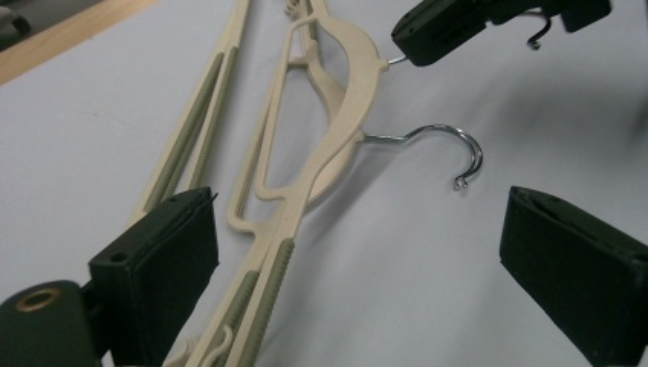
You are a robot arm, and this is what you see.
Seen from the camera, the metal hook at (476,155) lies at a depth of 22.0 centimeters.
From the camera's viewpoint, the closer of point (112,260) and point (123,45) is point (112,260).
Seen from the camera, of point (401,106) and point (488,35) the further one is point (488,35).
